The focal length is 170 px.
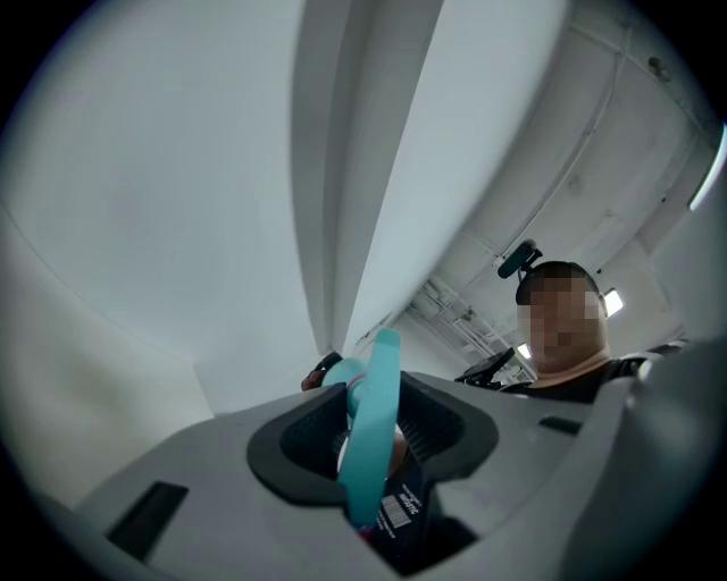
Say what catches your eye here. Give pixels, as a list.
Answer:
- teal trigger (369, 431)

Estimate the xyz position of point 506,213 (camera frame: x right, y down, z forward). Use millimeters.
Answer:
(1337, -729, 1312)

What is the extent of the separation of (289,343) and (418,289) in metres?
1.935

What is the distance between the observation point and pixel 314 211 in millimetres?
461

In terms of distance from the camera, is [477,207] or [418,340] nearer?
[477,207]

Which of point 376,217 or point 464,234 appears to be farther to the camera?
point 464,234

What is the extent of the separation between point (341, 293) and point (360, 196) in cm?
49.1

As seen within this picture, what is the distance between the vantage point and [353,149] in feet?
1.172

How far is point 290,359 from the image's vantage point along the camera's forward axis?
113.1 cm

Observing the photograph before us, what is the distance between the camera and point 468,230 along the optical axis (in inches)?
65.25

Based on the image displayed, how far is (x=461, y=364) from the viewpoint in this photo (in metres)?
2.654

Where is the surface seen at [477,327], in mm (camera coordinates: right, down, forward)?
(1646, 578, 2279)

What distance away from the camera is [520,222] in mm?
1245

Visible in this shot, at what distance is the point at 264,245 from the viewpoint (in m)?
0.416

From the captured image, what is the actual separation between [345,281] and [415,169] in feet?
1.626

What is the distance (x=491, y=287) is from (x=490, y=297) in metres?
0.157

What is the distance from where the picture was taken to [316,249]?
0.582 meters

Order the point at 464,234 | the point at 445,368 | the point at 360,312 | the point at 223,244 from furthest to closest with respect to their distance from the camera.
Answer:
the point at 445,368 → the point at 464,234 → the point at 360,312 → the point at 223,244
